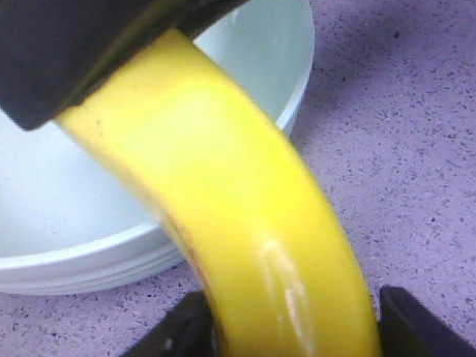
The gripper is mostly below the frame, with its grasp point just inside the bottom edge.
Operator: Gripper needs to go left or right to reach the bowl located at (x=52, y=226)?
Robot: left
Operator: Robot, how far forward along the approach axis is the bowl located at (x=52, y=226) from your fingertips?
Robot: about 12.9 cm
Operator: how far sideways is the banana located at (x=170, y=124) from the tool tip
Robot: left by 2.4 cm
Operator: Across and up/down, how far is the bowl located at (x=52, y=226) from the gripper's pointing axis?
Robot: left by 11.2 cm, then down by 2.3 cm
